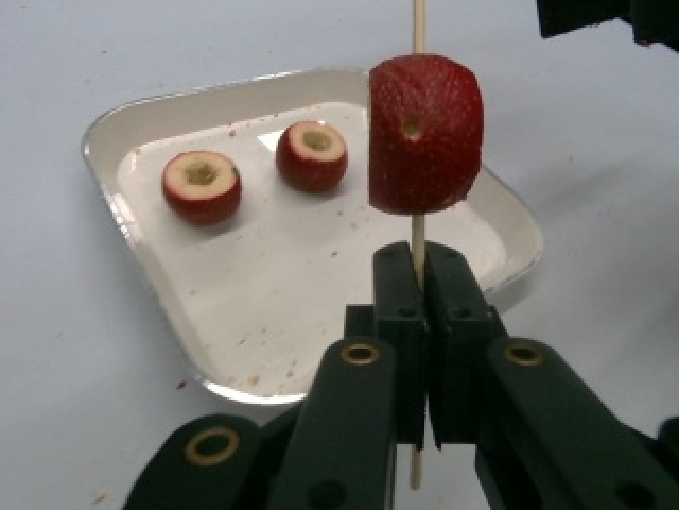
Query: How far apart, point to point, are the surface at (124,228) and the surface at (586,347)?
A) 178 mm
B) 63 mm
C) 89 mm
D) 126 mm
Result: A) 178 mm
Query: how about the white tray at (268,309), is it farther than 100 mm from the camera
A) No
B) Yes
Result: B) Yes
Query: which one is more distant the surface at (124,228) or the surface at (419,296)
A) the surface at (124,228)
B) the surface at (419,296)
Result: A) the surface at (124,228)
Query: How far away from the viewer does the surface at (196,37) sit?
A) 278 mm
B) 159 mm
C) 487 mm
Result: A) 278 mm
Query: How far from the white tray at (268,309) is the surface at (62,245)?
A) 80 mm
B) 126 mm
Result: A) 80 mm
Query: Work out how far the surface at (601,304) is from the camera's viewpoint.
A) 91 mm
B) 193 mm
Result: B) 193 mm
Query: Estimate depth: the surface at (593,372).
A) 170 mm
B) 260 mm
Result: A) 170 mm
